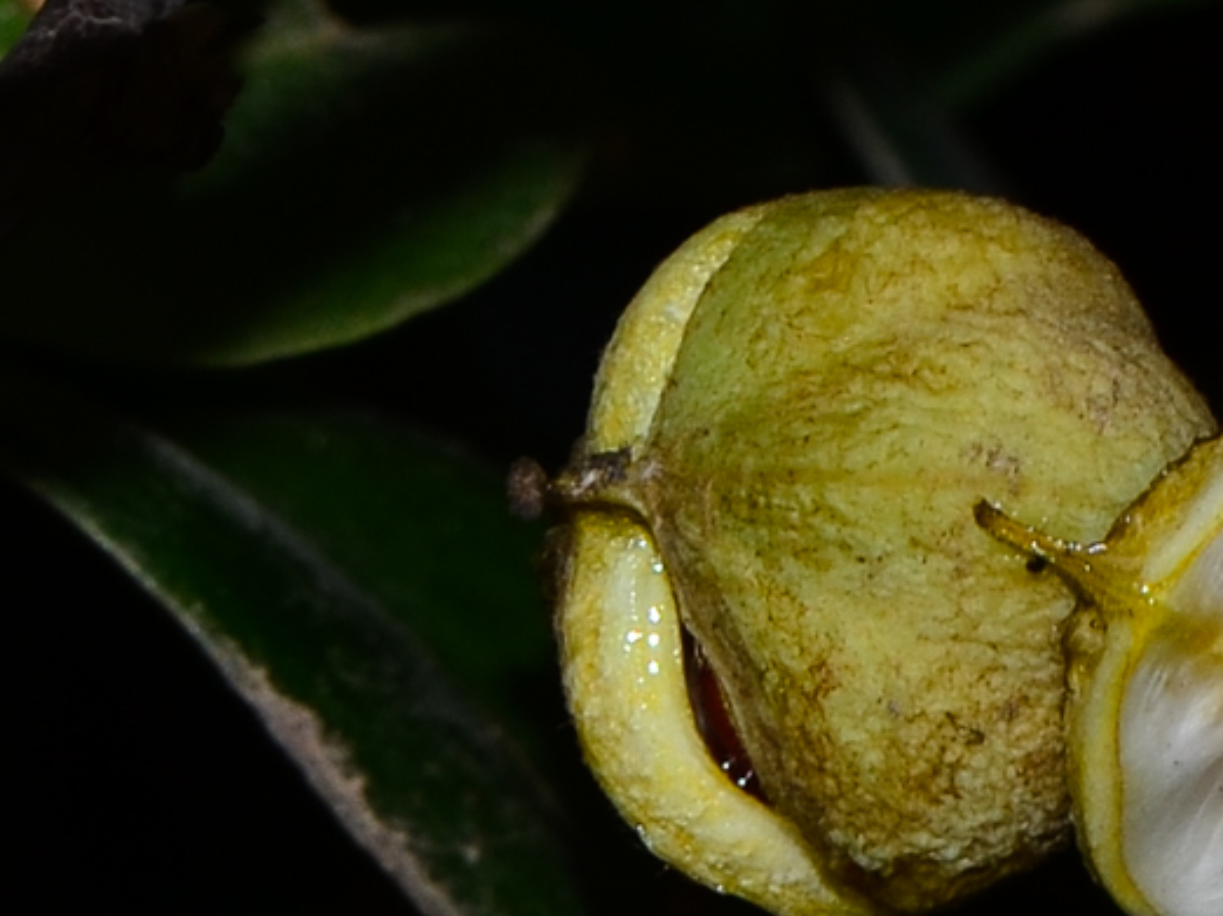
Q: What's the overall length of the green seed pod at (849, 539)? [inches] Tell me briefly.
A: Maybe 0.5 inches.
